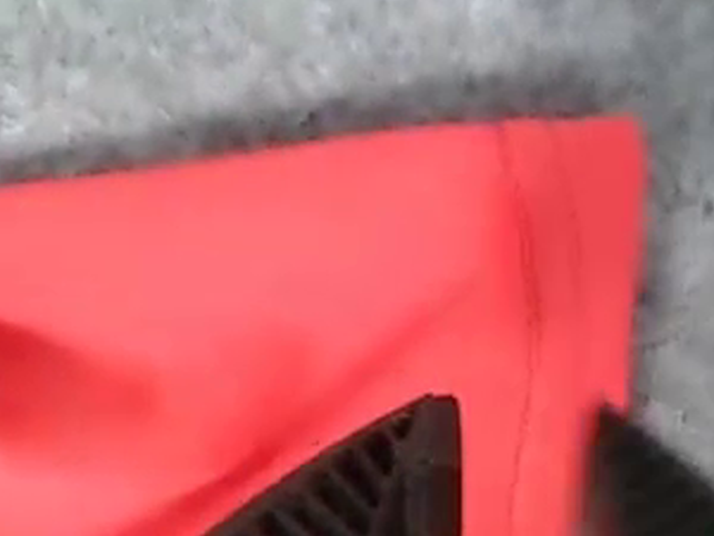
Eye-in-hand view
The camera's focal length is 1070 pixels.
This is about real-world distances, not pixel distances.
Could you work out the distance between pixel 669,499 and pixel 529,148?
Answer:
It comes to 2.2 inches.
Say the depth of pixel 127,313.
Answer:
6.3 inches.
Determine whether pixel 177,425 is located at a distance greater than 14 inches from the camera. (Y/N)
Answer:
N.
